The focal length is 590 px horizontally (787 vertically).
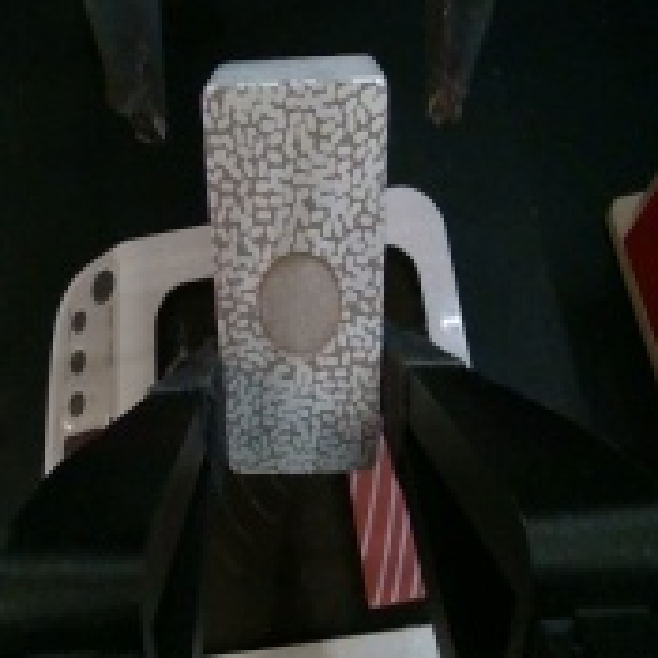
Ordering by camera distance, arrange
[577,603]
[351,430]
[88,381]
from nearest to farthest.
[577,603]
[351,430]
[88,381]

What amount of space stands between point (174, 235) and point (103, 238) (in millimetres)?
55

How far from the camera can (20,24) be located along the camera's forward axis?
13.92 inches

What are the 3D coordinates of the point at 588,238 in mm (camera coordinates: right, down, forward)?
(122, -32, 290)

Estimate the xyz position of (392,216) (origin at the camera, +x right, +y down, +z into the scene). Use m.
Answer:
(0.028, -0.037, 0.262)

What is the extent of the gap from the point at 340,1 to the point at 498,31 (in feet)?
0.298

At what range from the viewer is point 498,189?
0.300 meters

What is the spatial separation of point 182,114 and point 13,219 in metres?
0.103

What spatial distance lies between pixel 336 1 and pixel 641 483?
31.1cm

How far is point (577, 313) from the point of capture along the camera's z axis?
0.914 feet

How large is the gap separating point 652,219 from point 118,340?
232mm

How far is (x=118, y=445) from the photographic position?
3.60 inches

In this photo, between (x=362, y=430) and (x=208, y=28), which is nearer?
(x=362, y=430)

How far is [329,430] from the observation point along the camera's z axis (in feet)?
0.441

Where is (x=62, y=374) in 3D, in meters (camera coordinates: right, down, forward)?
(-0.122, 0.016, 0.260)

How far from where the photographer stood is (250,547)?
0.792 ft

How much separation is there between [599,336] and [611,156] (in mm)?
76

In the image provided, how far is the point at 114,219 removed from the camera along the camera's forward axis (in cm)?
30.3

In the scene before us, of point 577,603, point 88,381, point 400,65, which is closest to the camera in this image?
point 577,603

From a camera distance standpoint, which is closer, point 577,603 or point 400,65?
point 577,603

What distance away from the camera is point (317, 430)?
0.134 metres

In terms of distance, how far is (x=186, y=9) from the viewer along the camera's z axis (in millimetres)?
349

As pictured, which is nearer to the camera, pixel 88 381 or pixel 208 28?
pixel 88 381
